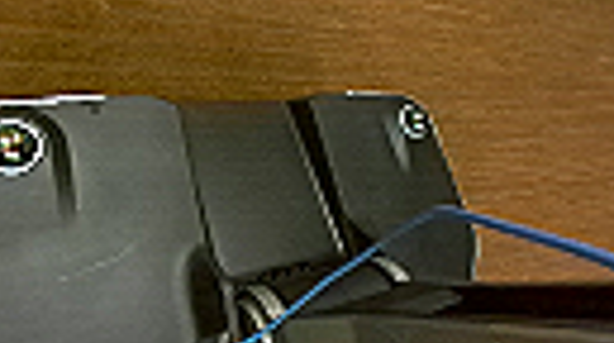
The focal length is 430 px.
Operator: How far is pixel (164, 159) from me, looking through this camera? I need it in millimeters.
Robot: 486 millimeters
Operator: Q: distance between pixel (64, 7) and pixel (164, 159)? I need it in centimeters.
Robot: 47.8 centimeters
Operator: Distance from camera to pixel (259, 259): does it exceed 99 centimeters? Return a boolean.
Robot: false
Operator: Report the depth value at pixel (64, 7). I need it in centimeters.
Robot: 75.9 centimeters
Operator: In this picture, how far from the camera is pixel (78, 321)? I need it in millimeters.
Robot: 403 millimeters
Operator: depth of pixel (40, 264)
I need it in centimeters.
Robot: 40.1 centimeters
